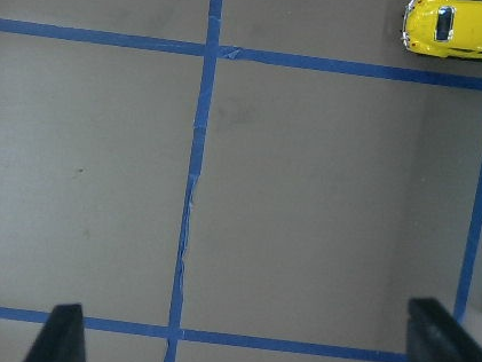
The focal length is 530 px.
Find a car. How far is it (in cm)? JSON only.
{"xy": [443, 25], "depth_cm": 39.8}
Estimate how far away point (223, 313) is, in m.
0.454
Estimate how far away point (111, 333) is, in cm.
45.6
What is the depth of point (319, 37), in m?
0.429
